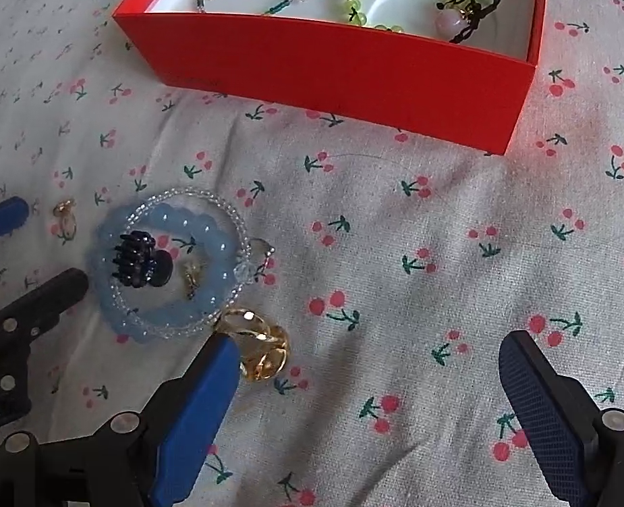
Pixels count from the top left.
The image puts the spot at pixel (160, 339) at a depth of 16.0 centimeters.
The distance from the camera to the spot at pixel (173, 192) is 17.8 centimeters.
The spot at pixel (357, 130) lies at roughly 16.5 centimeters from the camera.
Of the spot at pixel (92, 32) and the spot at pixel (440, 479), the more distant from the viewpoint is the spot at pixel (92, 32).
